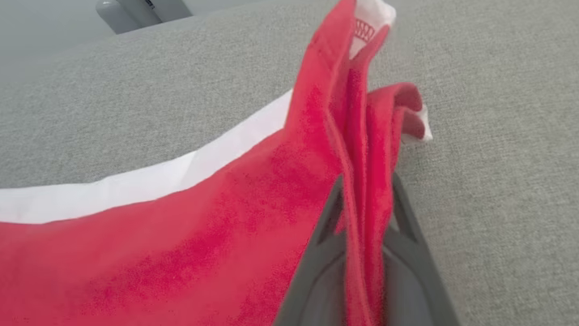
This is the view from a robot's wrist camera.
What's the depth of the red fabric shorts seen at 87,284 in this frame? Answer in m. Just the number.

0.181

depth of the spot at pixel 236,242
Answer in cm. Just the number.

16.5

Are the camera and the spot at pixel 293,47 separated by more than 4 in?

Yes.

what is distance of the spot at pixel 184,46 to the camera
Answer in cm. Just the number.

27.8

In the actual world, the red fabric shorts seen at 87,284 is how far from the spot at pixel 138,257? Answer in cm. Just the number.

2.4

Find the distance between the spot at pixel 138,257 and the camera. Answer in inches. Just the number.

6.9

